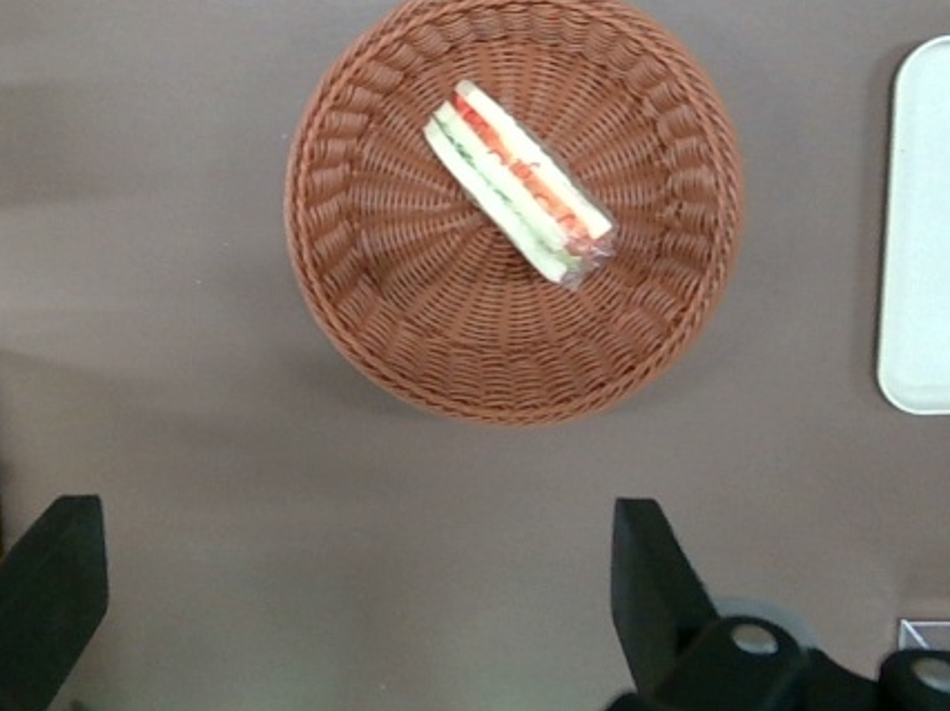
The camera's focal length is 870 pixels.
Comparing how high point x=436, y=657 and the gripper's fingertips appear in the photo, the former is lower.
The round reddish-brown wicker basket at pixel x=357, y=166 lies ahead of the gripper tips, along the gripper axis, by 44 cm.
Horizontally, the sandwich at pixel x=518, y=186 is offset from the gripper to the right.
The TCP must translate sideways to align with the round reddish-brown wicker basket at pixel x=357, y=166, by 3 cm to the left.
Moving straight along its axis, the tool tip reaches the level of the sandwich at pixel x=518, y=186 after 35 cm.
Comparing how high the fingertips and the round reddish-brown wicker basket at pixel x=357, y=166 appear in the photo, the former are lower.
